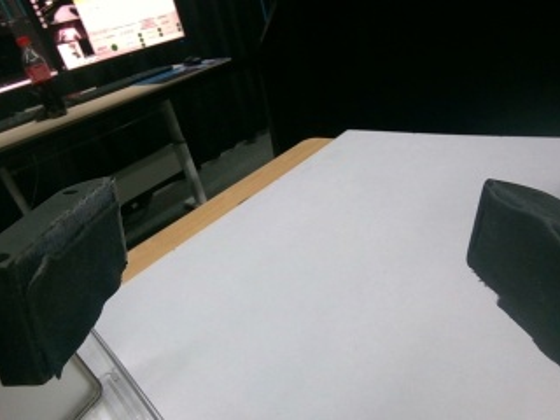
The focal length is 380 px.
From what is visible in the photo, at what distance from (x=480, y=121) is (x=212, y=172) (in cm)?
168.9

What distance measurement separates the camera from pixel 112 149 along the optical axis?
1994mm

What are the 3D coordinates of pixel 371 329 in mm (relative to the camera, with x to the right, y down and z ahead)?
(72, 95, 301)

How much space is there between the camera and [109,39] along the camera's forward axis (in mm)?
1560

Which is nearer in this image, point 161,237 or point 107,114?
point 161,237

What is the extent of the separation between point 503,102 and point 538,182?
0.69 meters

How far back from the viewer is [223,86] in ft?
8.22

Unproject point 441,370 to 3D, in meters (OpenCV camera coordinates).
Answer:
(0.110, 0.109, 0.260)

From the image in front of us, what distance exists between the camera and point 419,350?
276 mm

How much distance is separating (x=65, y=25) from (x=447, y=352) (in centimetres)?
171.1

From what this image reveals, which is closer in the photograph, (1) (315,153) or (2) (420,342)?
(2) (420,342)

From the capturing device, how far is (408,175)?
504 mm

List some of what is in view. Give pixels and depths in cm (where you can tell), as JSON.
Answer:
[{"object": "clear tray", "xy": [114, 394]}, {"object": "bottle", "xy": [39, 65], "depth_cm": 113.7}, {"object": "monitor", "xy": [116, 23], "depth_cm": 156.1}]

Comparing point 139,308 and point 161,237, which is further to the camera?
point 161,237

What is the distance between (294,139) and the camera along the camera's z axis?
5.395 feet

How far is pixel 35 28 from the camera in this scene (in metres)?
1.38

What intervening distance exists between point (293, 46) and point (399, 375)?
140.4 cm

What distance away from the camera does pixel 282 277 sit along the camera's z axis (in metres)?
0.38
